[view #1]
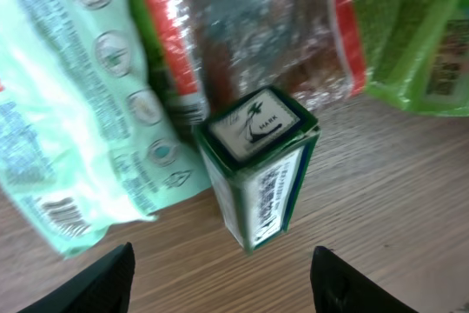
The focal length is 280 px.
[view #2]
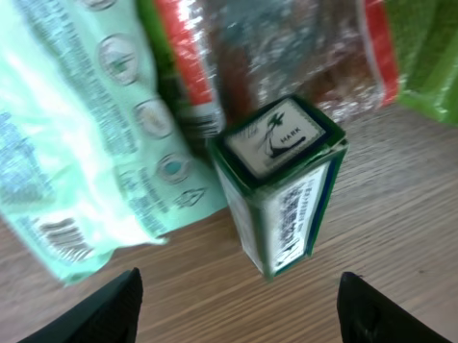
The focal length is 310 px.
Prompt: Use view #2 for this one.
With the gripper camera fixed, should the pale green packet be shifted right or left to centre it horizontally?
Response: right

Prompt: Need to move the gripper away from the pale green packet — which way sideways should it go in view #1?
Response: right

